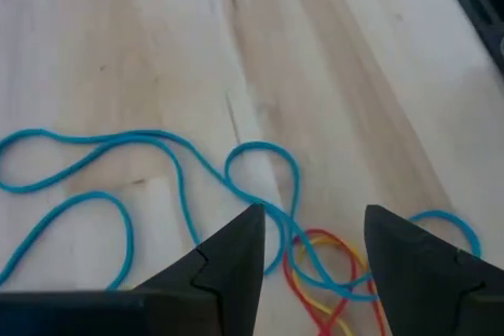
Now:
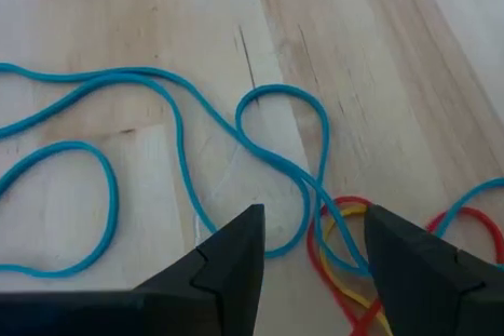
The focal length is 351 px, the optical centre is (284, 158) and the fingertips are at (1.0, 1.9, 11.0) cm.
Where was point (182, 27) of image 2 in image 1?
[180, 95]
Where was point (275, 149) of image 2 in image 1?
[256, 193]
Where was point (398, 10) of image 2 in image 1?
[352, 78]
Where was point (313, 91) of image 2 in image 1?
[286, 146]
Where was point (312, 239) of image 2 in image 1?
[287, 263]
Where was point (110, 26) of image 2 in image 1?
[121, 95]
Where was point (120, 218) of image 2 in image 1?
[135, 254]
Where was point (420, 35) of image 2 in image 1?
[369, 98]
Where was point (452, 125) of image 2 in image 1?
[394, 171]
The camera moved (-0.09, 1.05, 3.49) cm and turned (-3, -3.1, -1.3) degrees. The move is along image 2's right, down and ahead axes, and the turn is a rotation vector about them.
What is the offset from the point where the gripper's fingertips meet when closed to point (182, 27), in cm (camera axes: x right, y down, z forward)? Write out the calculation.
Match in image 1: (180, 95)
Lens distortion: small
With the camera's turn undone = (180, 95) rotated by (3, 3.1, 1.3) degrees = (201, 75)
Shift in y = 75 - 27 = 48 px
Pixels from centre = 75 - 158 = -83 px
Depth = (focal length * move down - pixels from centre * move ahead) / shift = (351 * 1.05 - (-83) * 3.49) / 48 = (368.55 - (-289.67)) / 48 = 658.22 / 48 = 13.7 cm
Right of the camera = (x - centre x) * depth / focal length = (182 - 284) * 13.7 / 351 = -4.0 cm
Down from the camera = (y - centre y) * depth / focal length = (27 - 158) * 13.7 / 351 = -5.1 cm
From the fingertips = (right, down, depth) - fingertips = (-4.0, -5.1, 13.7) - (1.0, 1.9, 11.0) = (-5.0, -7.0, 2.7) cm
Between the fingers? no
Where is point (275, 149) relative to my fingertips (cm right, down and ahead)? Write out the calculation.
Match in image 1: (256, 193)
Lens distortion: small
With the camera's turn undone = (256, 193) rotated by (3, 3.1, 1.3) degrees = (275, 174)
Shift in y = 174 - 149 = 25 px
Pixels from centre = 174 - 158 = 16 px
Depth = (focal length * move down - pixels from centre * move ahead) / shift = (351 * 1.05 - 16 * 3.49) / 25 = (368.55 - 55.84) / 25 = 312.71 / 25 = 12.5 cm
Right of the camera = (x - centre x) * depth / focal length = (275 - 284) * 12.5 / 351 = -0.3 cm
Down from the camera = (y - centre y) * depth / focal length = (149 - 158) * 12.5 / 351 = -0.3 cm
From the fingertips = (right, down, depth) - fingertips = (-0.3, -0.3, 12.5) - (1.0, 1.9, 11.0) = (-1.3, -2.2, 1.5) cm
Between the fingers? no
